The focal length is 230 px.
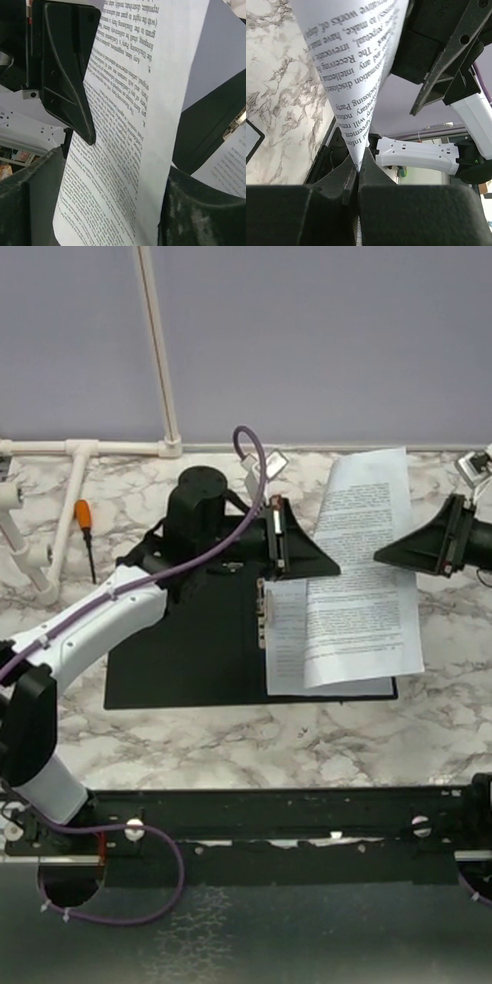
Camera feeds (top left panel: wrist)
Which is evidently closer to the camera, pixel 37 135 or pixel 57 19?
pixel 57 19

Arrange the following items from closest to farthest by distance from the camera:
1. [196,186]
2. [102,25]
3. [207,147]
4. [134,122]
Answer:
[196,186] < [134,122] < [102,25] < [207,147]

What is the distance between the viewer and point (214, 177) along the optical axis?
1.327 ft

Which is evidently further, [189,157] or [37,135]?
[37,135]

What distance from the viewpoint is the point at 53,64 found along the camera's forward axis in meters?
0.215

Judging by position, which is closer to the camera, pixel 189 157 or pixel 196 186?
pixel 196 186

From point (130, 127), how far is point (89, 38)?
114 millimetres

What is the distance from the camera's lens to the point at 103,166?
17.7 centimetres

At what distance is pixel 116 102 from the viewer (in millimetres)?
145

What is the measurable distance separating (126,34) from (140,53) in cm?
1.8

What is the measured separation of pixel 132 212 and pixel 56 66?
14.9cm

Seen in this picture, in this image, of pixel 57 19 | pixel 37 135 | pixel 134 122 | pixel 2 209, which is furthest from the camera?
pixel 37 135

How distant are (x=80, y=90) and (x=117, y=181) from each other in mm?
82

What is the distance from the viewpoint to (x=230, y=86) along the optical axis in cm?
44.0

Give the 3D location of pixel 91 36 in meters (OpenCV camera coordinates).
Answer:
(-0.028, -0.079, 0.207)

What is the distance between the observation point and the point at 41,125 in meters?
0.598

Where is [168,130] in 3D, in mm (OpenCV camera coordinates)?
(20, 3, 101)

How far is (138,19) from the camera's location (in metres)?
0.116

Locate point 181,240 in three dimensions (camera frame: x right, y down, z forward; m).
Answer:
(0.015, 0.031, 0.062)

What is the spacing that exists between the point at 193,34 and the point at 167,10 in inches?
0.74

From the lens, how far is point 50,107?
22.8cm

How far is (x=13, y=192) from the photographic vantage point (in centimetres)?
7.5

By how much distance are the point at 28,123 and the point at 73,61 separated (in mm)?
425
